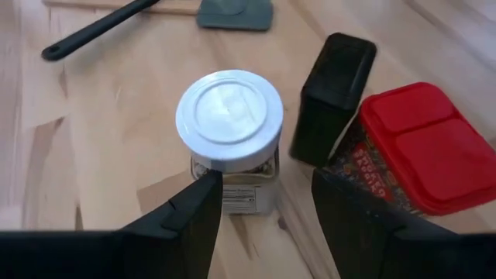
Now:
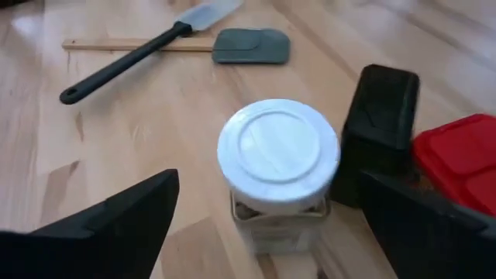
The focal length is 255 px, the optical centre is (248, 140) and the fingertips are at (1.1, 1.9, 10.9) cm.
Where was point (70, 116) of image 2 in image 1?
[54, 73]
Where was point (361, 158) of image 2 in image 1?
[316, 117]
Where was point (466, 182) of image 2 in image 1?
[396, 139]
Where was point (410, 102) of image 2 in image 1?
[364, 69]
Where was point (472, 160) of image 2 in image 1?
[405, 120]
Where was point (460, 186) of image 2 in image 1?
[391, 142]
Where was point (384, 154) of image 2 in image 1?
[334, 113]
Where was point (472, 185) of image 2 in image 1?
[400, 141]
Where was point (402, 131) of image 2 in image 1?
[352, 94]
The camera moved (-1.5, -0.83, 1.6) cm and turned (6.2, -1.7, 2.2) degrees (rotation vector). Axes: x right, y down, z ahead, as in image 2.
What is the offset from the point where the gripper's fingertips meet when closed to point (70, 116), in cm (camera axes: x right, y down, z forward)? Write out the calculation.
In image 1: (54, 73)
Lens distortion: small
Without the rotation = (54, 73) rotated by (-6.2, 1.7, -2.2) degrees = (68, 110)
Disparity in y = 110 - 116 = -6 px, too small to triangulate
Depth by eye ≈ 26.4 cm
Right of the camera ≈ -18.7 cm
Down from the camera ≈ -2.6 cm
From the fingertips = (right, down, depth) - fingertips = (-18.7, -2.6, 26.4) - (1.1, 1.9, 10.9) = (-19.8, -4.5, 15.5) cm
Between the fingers? no
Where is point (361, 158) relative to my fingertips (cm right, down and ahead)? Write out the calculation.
In image 1: (316, 117)
Lens distortion: small
Without the rotation = (316, 117) rotated by (-6.2, 1.7, -2.2) degrees = (323, 142)
Disparity in x = 323 - 361 = -38 px
Pixels from centre = 323 - 248 = 75 px
Depth = (focal length × move right - pixels from centre × move ahead) / disparity = (255 × (-1.5) - 75 × 1.6) / (-38) = (-382.5 - 120) / (-38) = -502.5 / (-38) = 13.2 cm
Right of the camera = (x - centre x) × depth / focal length = (361 - 248) × 13.2 / 255 = 5.8 cm
Down from the camera = (y - centre y) × depth / focal length = (158 - 140) × 13.2 / 255 = 0.9 cm
From the fingertips = (right, down, depth) - fingertips = (5.8, 0.9, 13.2) - (1.1, 1.9, 10.9) = (4.7, -1.0, 2.3) cm
Between the fingers? no
